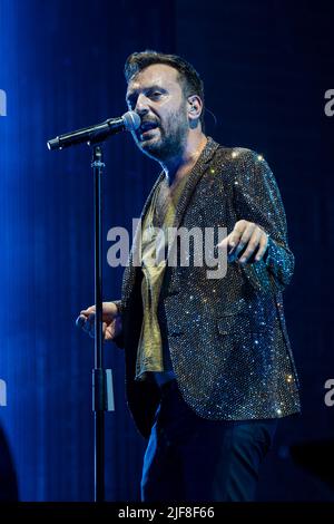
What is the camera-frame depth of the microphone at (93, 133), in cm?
469.1
